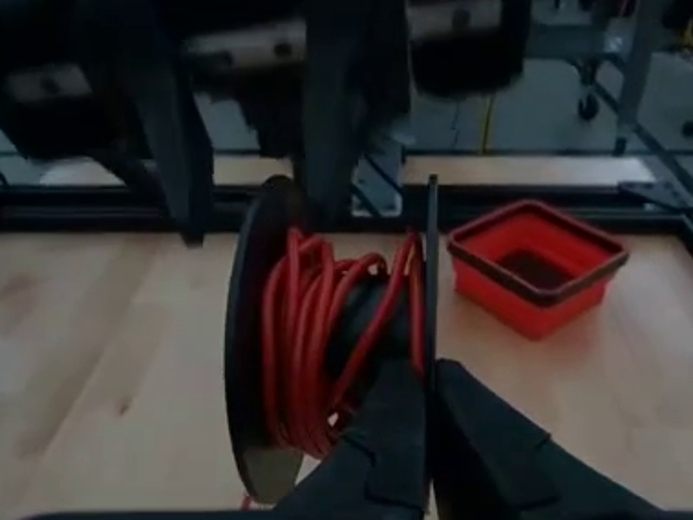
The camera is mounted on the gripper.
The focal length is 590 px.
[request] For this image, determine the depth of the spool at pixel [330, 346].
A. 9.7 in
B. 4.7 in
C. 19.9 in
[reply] B
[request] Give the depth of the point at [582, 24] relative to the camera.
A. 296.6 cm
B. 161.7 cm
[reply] A
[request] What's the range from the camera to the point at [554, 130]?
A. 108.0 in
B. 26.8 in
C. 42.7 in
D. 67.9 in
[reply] A
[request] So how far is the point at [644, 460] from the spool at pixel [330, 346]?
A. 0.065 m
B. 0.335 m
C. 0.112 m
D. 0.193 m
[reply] B
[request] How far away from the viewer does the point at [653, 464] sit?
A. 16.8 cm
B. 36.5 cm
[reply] B
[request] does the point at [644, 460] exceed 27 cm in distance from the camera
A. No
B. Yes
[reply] B
